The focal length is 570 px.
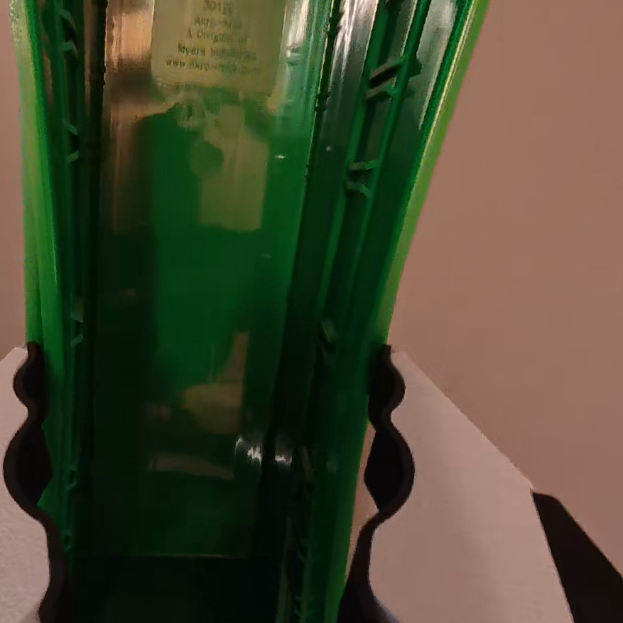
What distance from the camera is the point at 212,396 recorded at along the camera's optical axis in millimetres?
208

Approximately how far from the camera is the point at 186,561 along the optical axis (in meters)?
0.213

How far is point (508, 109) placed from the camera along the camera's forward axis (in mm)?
275

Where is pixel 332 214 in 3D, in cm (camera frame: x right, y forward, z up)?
(0.4, 17.4, 2.6)

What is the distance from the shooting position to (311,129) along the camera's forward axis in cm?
20.3

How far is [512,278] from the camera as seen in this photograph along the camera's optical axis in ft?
0.969

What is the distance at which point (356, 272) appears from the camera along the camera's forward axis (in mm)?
154

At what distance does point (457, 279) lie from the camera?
29.1 cm

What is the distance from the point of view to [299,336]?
0.194 metres

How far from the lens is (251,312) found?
20.7 centimetres
